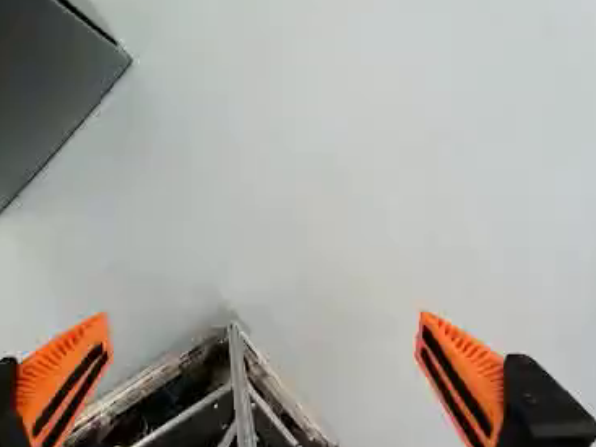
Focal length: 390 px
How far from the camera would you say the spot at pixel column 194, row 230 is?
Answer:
880 mm
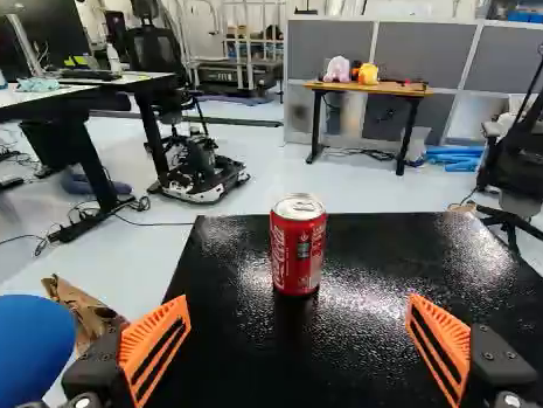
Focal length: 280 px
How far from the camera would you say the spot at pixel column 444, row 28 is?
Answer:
2468 mm
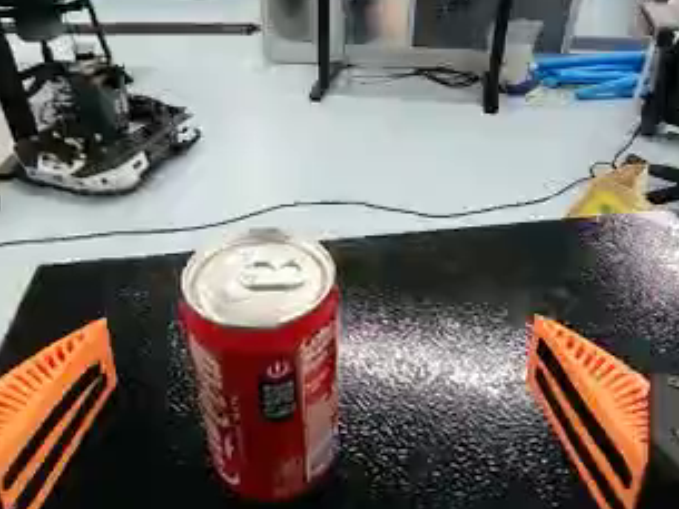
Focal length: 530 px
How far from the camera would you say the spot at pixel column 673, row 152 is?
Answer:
2246 mm
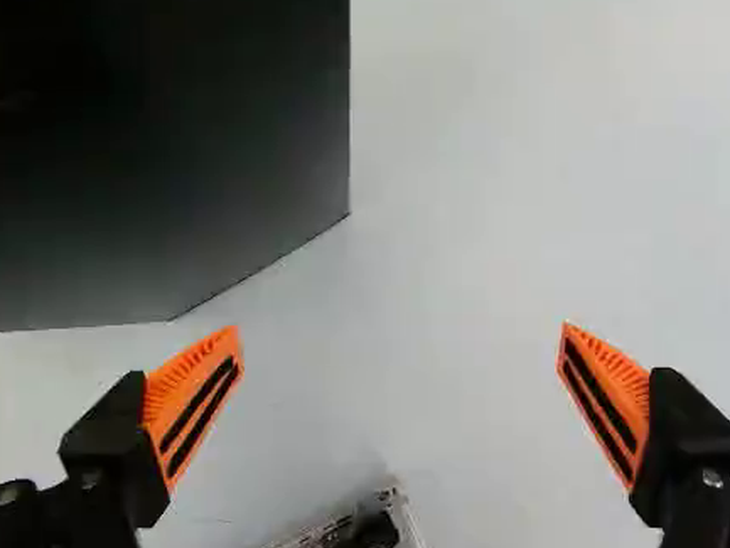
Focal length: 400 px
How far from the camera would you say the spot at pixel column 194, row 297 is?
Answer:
840 mm
